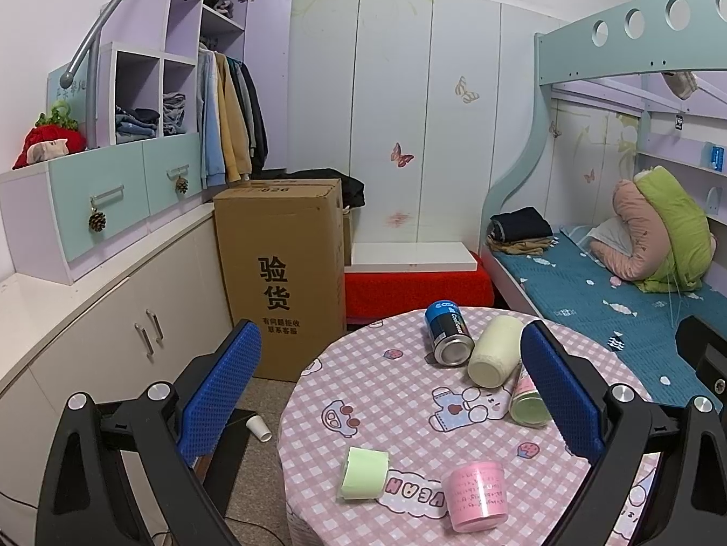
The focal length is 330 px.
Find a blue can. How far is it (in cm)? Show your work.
Pixel: (451, 341)
Opposite edges: (431, 337), (467, 328)
Span in the image = √((467 - 431)² + (337 - 328)²) = 37 px
Real span ≈ 5.8 cm
Distance = focal length × real span / span in the image = 330 × 5.8 / 37 = 51.7 cm
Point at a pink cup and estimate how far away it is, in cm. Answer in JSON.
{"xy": [472, 487], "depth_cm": 24.0}
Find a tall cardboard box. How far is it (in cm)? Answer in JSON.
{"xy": [278, 229], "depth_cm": 109.2}
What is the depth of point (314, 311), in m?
1.21
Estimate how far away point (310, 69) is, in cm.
157.9
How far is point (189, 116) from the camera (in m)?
1.07
